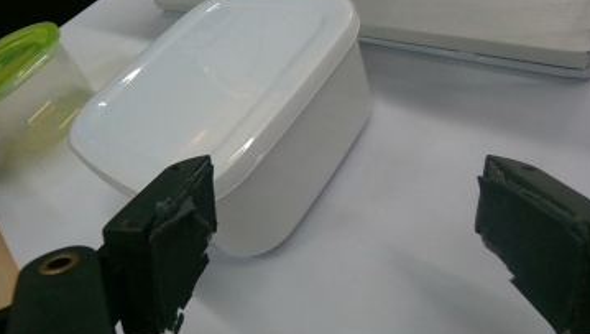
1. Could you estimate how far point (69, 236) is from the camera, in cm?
approximately 23.2 centimetres
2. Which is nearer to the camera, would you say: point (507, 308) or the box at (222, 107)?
point (507, 308)
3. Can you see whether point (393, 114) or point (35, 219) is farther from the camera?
point (35, 219)
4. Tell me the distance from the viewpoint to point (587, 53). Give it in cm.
approximately 15.2 centimetres
